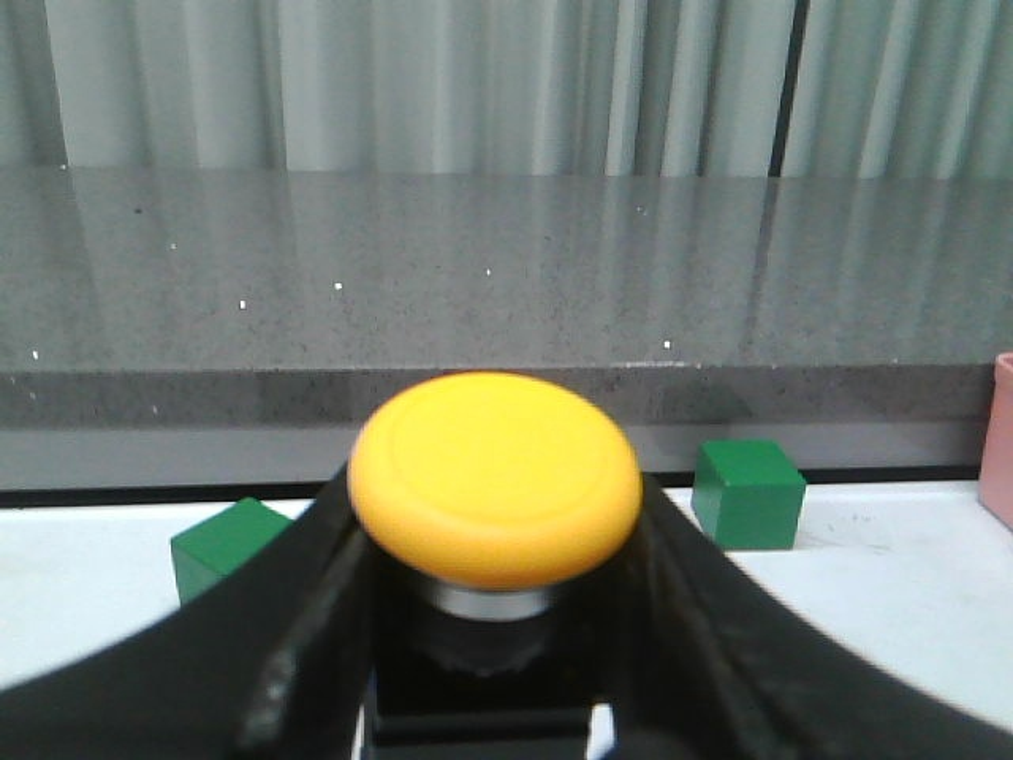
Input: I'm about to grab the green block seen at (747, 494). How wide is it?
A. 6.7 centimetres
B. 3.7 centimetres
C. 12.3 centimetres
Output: A.
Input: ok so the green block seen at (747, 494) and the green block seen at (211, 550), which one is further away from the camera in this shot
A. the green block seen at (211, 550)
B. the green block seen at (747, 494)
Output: B.
